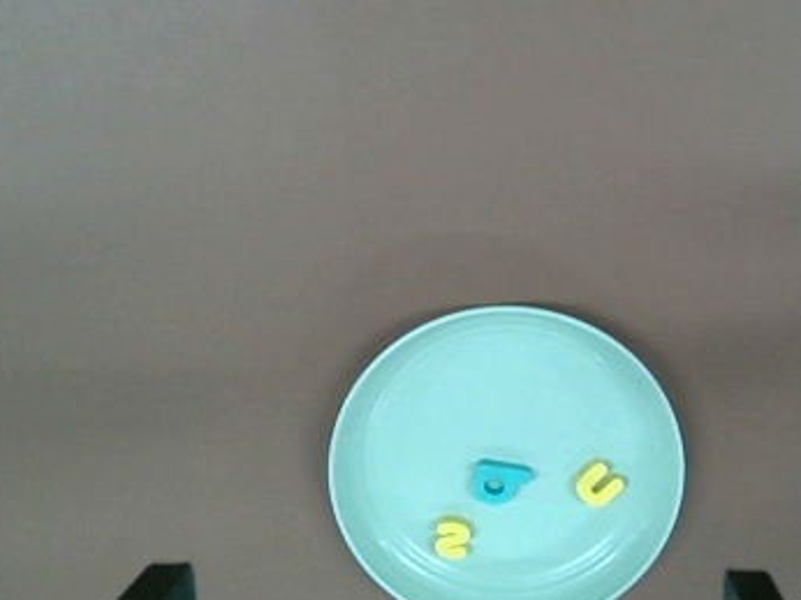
hand lateral shift for the blue plate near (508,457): right: 0.3 centimeters
fingers to the blue plate forward along the tool axis: 34.5 centimeters
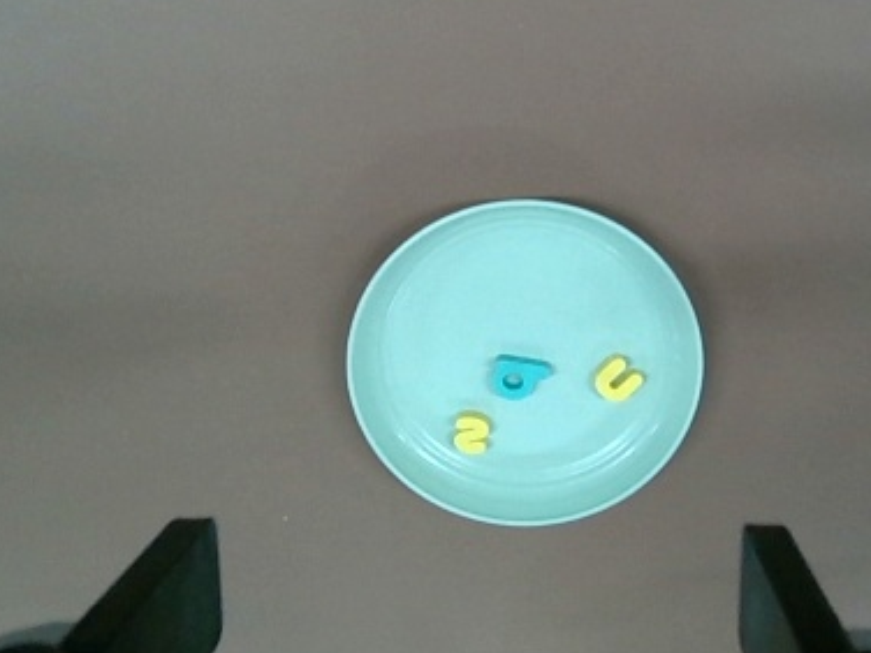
hand lateral shift for the blue plate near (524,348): right: 0.1 centimeters
fingers to the blue plate forward along the tool axis: 34.8 centimeters
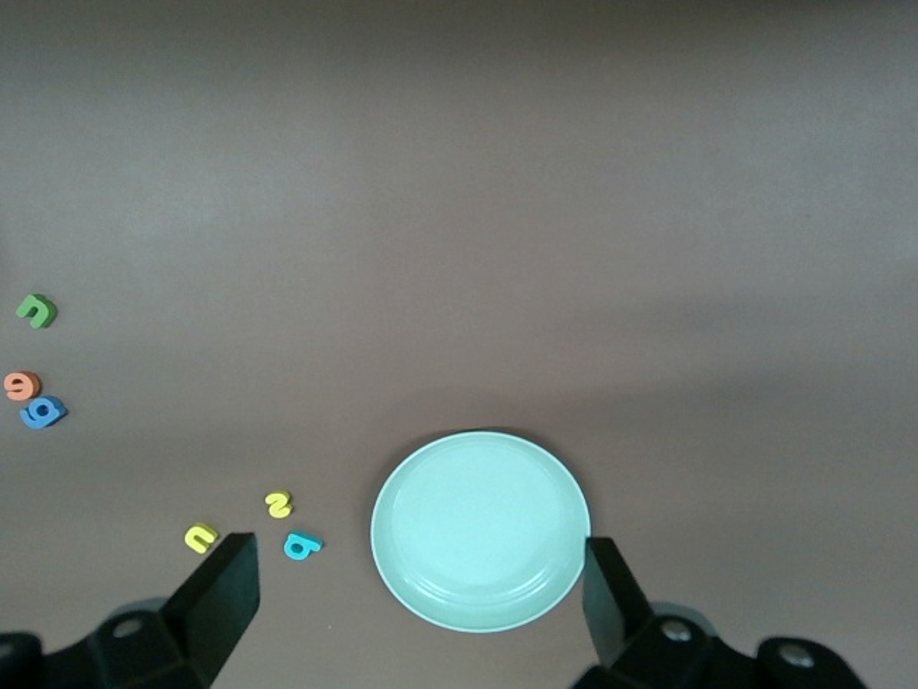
hand lateral shift for the blue plate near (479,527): right: 3.0 centimeters
fingers to the blue plate forward along the tool axis: 34.0 centimeters
